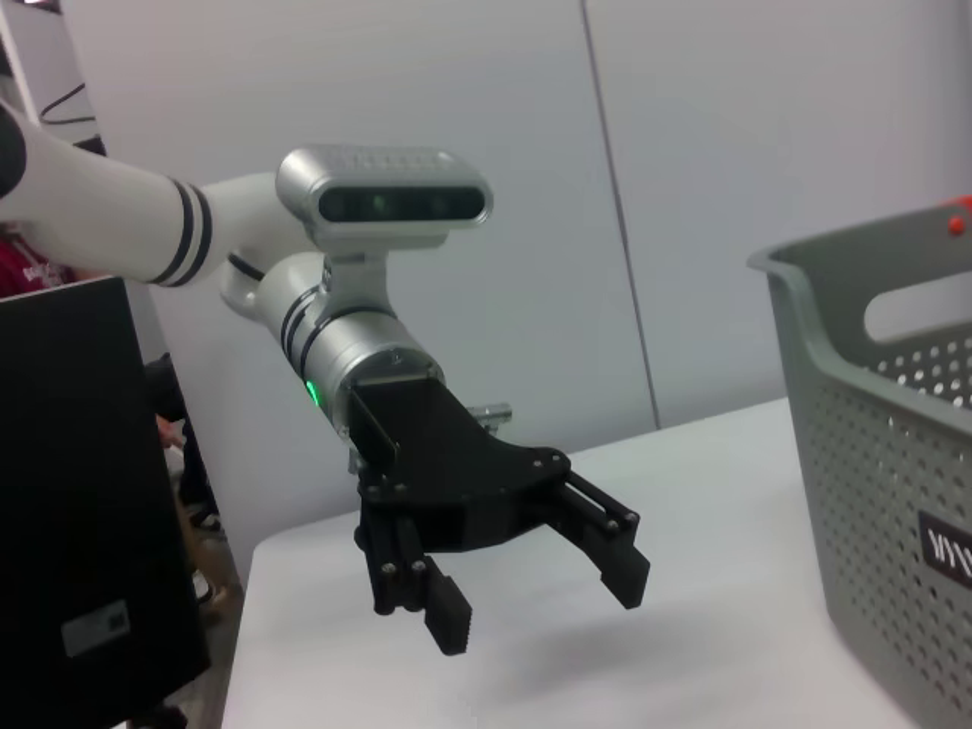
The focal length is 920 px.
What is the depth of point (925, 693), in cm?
36.7
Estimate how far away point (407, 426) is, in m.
0.425
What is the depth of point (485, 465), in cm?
40.8
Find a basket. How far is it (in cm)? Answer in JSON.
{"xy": [883, 418], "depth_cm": 34.2}
